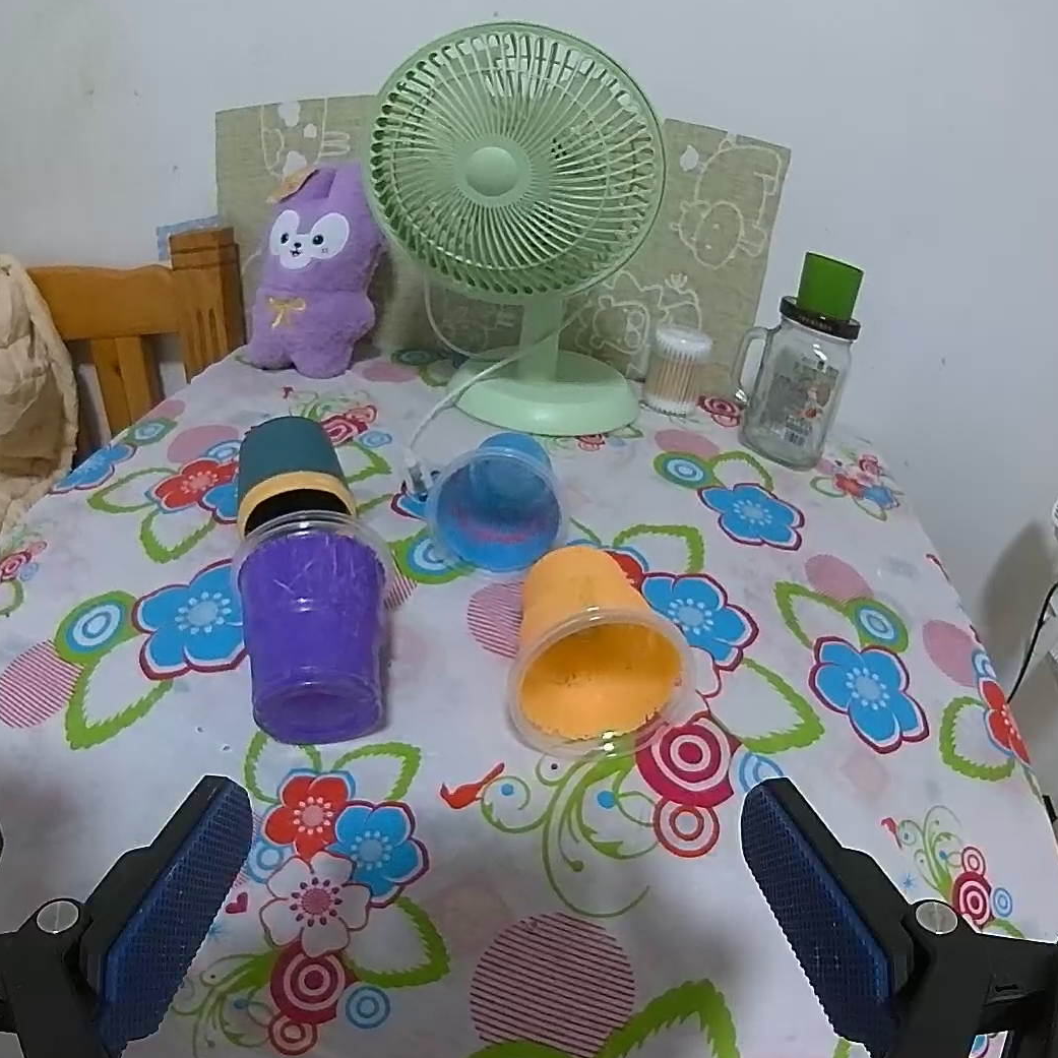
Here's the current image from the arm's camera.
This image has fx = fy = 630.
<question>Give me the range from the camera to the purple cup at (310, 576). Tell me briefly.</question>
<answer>It's 24.8 cm away.</answer>
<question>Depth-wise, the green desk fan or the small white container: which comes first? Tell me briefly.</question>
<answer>Looks like the green desk fan.</answer>
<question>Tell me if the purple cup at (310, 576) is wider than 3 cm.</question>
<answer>yes</answer>
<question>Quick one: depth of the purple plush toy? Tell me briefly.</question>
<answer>Estimated at 52.8 cm.</answer>
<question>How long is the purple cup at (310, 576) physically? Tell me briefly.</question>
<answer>Around 10.0 cm, longest side.</answer>
